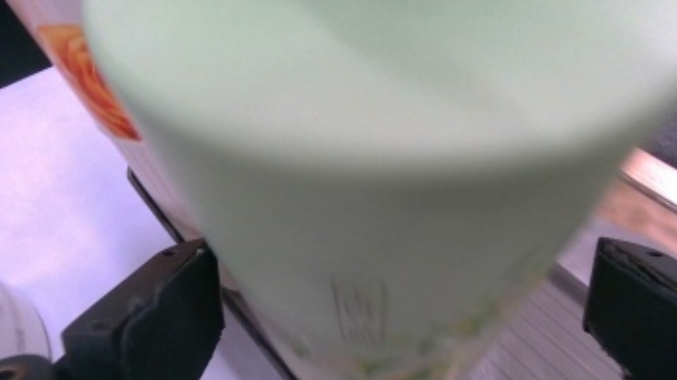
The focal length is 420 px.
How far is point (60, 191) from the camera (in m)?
0.272
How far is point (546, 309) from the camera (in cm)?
21.9
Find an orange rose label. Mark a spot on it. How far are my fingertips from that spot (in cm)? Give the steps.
Where the fingertips would meet: at (399, 255), depth ≈ 11.2 cm
Orange rose label: at (64, 43), depth ≈ 10.2 cm
Forward = object depth - fingertip depth = 10.2 - 11.2 = -1.0 cm
Right of the fingertips ≈ -8.3 cm
Down from the fingertips ≈ -5.3 cm
Straight-line distance = √(forward² + right² + down²) = √((-1.0)² + (-8.3)² + (-5.3)²) = 9.9 cm
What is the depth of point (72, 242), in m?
0.251
